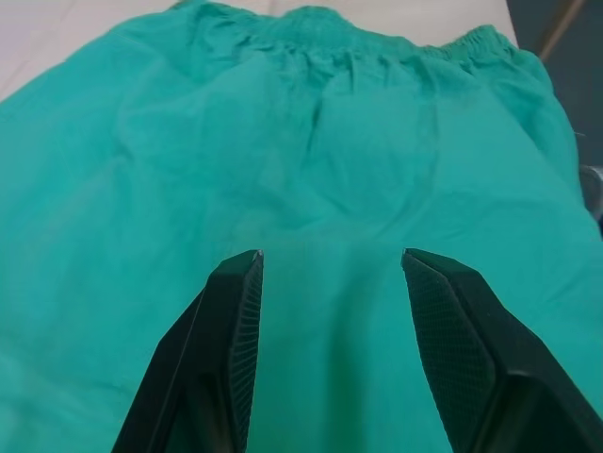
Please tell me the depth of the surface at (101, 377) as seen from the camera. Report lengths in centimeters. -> 14.4 centimeters
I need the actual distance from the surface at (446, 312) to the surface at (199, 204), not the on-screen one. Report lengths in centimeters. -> 13.6 centimeters
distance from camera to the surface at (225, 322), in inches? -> 2.7 inches
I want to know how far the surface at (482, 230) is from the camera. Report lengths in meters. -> 0.172 meters
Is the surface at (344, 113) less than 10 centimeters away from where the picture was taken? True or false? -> false
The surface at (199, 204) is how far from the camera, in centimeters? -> 18.2 centimeters
